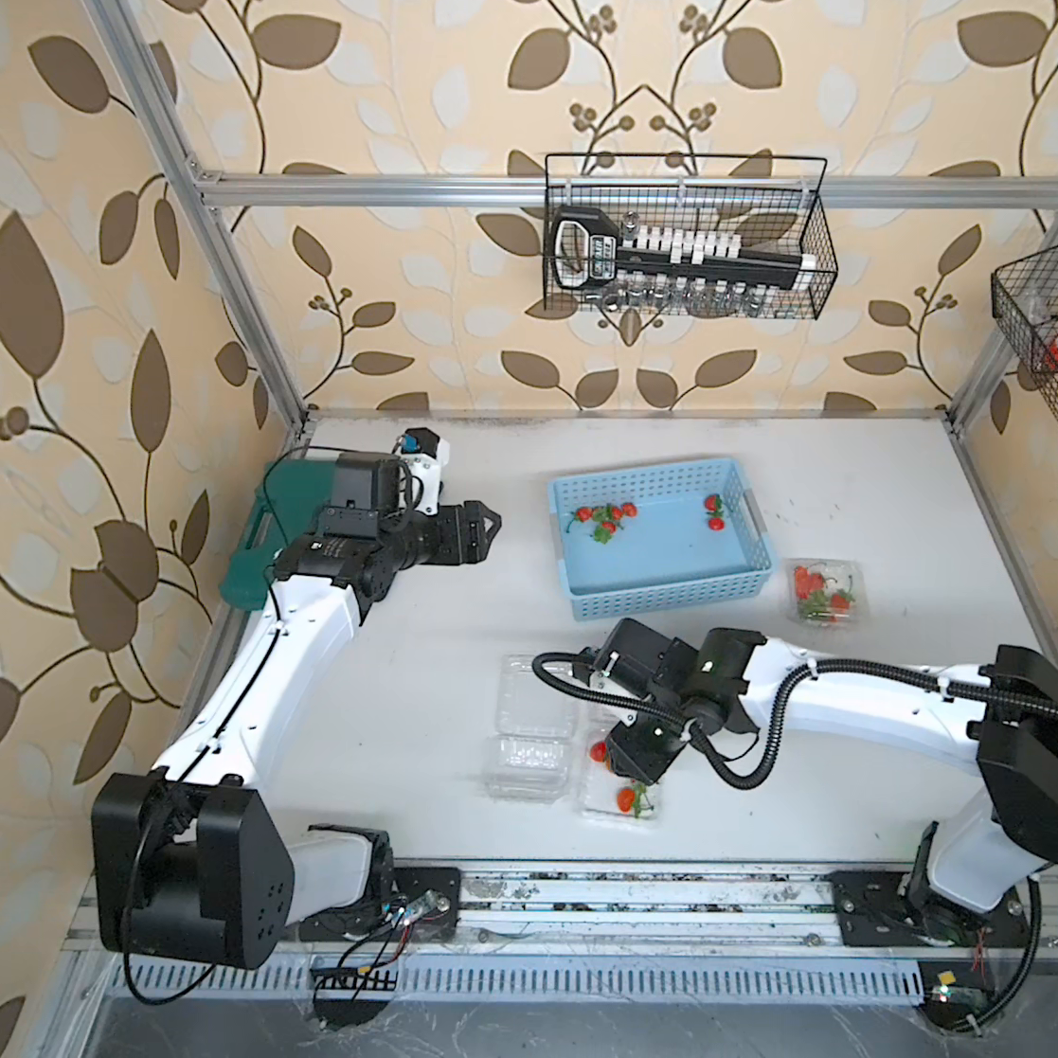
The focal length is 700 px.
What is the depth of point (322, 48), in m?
0.83
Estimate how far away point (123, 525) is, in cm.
83.4
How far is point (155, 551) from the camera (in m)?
0.90
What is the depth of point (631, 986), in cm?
71.3
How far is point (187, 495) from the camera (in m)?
0.97
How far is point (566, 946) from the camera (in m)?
0.73
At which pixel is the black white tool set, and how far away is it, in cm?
(638, 269), 88.0 cm
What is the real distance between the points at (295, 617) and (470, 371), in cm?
74.3
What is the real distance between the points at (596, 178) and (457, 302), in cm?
29.6
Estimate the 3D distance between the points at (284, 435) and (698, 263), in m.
0.83
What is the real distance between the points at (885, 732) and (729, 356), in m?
0.79
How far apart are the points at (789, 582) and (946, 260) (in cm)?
53.6
